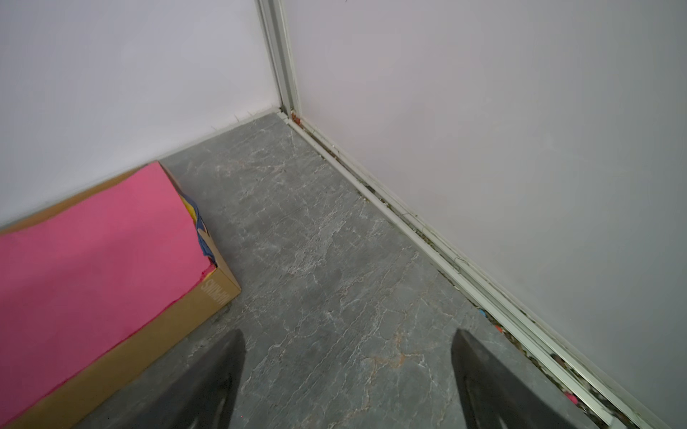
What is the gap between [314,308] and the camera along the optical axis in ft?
0.889

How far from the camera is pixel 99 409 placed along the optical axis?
0.228 metres

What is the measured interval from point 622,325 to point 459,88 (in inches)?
10.39

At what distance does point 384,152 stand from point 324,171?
100 millimetres

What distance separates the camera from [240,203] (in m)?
0.359

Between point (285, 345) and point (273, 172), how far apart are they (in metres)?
0.245

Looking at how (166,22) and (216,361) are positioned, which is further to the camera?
(166,22)

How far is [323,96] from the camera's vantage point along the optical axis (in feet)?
1.424

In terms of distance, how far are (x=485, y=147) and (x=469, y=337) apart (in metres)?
0.218

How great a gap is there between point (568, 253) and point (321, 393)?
26.8 centimetres

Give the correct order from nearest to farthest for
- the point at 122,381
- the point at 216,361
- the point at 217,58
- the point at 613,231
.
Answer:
the point at 216,361 < the point at 613,231 < the point at 122,381 < the point at 217,58

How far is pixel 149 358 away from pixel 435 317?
0.936 feet

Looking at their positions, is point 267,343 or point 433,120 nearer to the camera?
point 267,343

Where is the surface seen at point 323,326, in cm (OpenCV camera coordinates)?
(-2.1, 11.1, 26.0)

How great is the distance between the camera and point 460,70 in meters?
0.228

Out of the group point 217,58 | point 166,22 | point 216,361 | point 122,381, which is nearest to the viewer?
point 216,361

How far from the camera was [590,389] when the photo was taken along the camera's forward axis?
0.857 ft

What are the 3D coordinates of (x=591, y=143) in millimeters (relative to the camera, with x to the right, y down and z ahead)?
(189, -51, 179)

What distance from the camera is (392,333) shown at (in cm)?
25.4

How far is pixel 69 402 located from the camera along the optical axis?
0.668 feet

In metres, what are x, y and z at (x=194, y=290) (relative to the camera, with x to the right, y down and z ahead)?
(-0.137, 0.065, 0.227)

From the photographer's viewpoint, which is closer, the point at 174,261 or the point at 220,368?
the point at 220,368

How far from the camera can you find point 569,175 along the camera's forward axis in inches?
7.91
